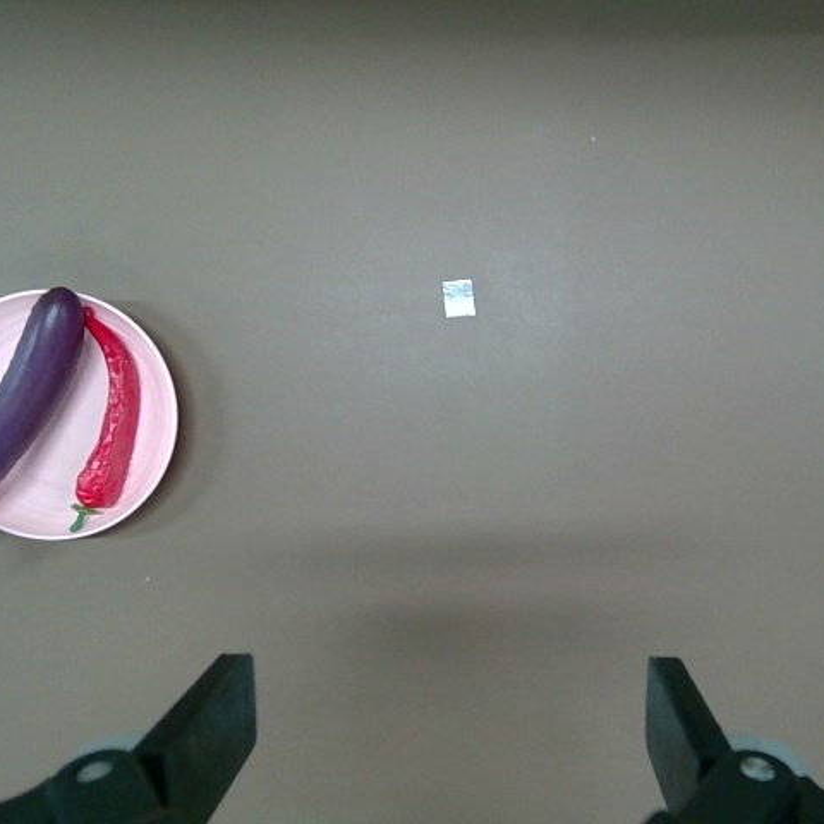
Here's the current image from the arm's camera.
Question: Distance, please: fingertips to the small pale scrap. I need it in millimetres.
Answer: 420 mm.

